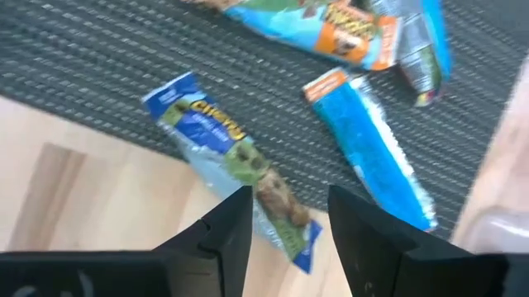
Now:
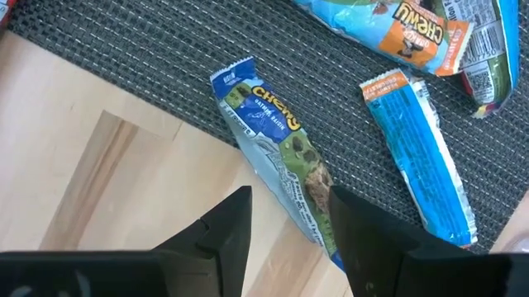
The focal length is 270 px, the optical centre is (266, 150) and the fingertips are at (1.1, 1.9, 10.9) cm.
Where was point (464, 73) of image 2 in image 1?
[399, 65]
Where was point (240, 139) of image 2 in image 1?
[189, 154]
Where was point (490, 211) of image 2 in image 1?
[449, 193]
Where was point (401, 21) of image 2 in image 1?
[330, 21]
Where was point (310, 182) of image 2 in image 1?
[260, 189]
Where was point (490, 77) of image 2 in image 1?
[423, 66]
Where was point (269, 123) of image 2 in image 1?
[210, 136]
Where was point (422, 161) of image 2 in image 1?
[373, 154]
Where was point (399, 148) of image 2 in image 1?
[350, 145]
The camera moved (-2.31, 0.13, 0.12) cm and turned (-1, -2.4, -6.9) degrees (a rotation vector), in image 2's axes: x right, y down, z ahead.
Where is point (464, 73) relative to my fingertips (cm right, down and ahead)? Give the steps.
Same point in image 1: (399, 65)
Lens distortion: small
With the camera's turn undone = (399, 65) rotated by (1, 2.4, 6.9) degrees = (424, 76)
Disparity in x = 424 − 464 = -40 px
Pixels from centre = 424 − 266 = 158 px
Depth = (focal length × move right − pixels from centre × move ahead) ÷ disparity = (270 × (-2.31) − 158 × 0.12) ÷ (-40) = (-623.7 − 18.96) ÷ (-40) = -642.66 ÷ (-40) = 16.1 cm
Right of the camera = (x − centre x) × depth ÷ focal length = (464 − 266) × 16.1 ÷ 270 = 11.8 cm
Down from the camera = (y − centre y) × depth ÷ focal length = (73 − 150) × 16.1 ÷ 270 = -4.6 cm
From the fingertips = (right, down, depth) − fingertips = (11.8, -4.6, 16.1) − (1.1, 1.9, 10.9) = (10.7, -6.5, 5.2) cm
Between the fingers? no
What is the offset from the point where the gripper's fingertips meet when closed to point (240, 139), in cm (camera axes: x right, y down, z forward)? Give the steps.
Same point in image 1: (189, 154)
Lens distortion: small
With the camera's turn undone = (189, 154) rotated by (1, 2.4, 6.9) degrees = (201, 141)
Disparity in x = 201 − 240 = -39 px
Pixels from centre = 201 − 266 = -65 px
Depth = (focal length × move right − pixels from centre × move ahead) ÷ disparity = (270 × (-2.31) − (-65) × 0.12) ÷ (-39) = (-623.7 − (-7.8)) ÷ (-39) = -615.9 ÷ (-39) = 15.8 cm
Right of the camera = (x − centre x) × depth ÷ focal length = (240 − 266) × 15.8 ÷ 270 = -1.5 cm
Down from the camera = (y − centre y) × depth ÷ focal length = (139 − 150) × 15.8 ÷ 270 = -0.6 cm
From the fingertips = (right, down, depth) − fingertips = (-1.5, -0.6, 15.8) − (1.1, 1.9, 10.9) = (-2.6, -2.5, 4.9) cm
Between the fingers? no
